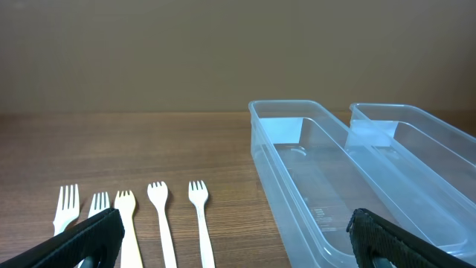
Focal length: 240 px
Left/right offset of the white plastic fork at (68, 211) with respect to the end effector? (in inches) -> Left by 8.9 in
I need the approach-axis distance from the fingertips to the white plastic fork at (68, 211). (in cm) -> 16.9 cm
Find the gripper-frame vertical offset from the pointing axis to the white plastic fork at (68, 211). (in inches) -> Down by 6.2 in
